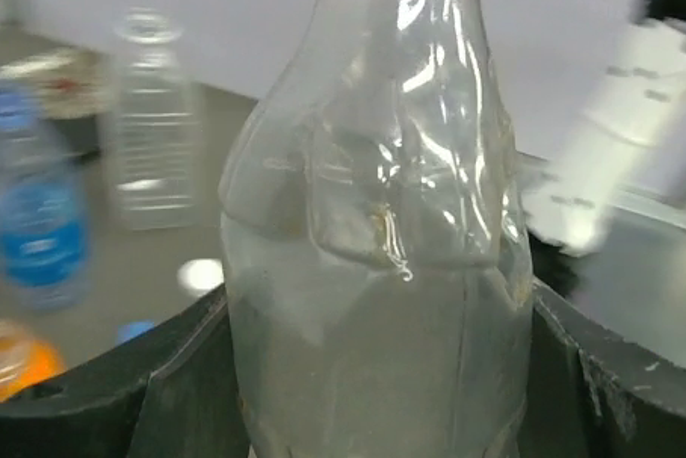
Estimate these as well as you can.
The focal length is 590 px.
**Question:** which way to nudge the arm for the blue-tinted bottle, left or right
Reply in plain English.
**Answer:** Hmm, left.

